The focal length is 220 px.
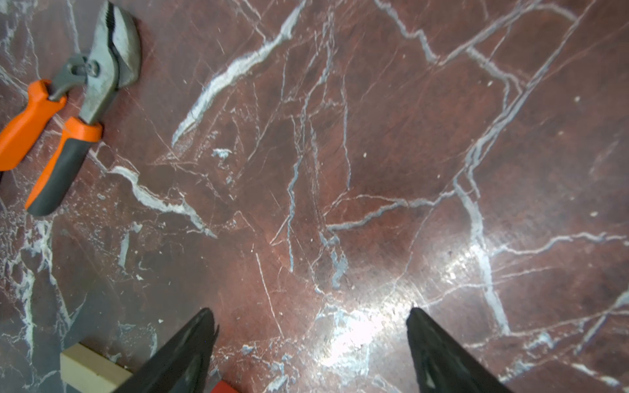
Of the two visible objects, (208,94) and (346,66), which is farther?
(208,94)

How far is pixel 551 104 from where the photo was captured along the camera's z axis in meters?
0.104

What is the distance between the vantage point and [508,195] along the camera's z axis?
0.113 meters

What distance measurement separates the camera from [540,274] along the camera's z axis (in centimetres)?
11.3

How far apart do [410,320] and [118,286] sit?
251mm

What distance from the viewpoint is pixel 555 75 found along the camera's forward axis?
0.102m

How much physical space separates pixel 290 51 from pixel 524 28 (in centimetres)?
11.8

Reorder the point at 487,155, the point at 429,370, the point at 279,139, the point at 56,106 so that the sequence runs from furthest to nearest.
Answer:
the point at 56,106, the point at 279,139, the point at 487,155, the point at 429,370

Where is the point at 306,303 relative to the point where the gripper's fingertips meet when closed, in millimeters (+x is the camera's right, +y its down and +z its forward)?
(-3, 20, 57)

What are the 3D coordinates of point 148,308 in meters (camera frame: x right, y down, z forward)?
(-0.144, 0.096, 0.197)

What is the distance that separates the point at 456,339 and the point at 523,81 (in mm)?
132

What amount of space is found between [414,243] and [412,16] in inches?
4.50

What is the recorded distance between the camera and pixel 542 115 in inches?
4.15

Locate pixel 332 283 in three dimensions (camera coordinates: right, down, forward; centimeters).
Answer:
(1.5, 5.6, 14.5)

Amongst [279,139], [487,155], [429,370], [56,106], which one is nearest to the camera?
[429,370]

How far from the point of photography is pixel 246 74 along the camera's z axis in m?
0.146

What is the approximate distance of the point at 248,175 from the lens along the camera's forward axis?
15.4 centimetres

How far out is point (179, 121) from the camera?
165 millimetres

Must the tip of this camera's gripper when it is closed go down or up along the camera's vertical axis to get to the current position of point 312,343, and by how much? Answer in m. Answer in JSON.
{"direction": "down", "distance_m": 0.048}

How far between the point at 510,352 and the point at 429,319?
0.084 meters

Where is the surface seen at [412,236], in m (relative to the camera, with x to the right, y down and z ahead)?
(0.060, 0.024, 0.128)

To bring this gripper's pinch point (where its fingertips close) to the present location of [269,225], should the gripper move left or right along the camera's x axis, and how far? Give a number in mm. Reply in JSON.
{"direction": "left", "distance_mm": 29}

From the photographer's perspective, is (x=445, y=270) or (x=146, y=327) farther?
(x=146, y=327)

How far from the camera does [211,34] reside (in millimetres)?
150

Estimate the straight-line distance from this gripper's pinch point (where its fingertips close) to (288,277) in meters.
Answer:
0.061

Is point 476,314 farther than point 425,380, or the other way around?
point 476,314

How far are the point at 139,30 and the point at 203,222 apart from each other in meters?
0.143
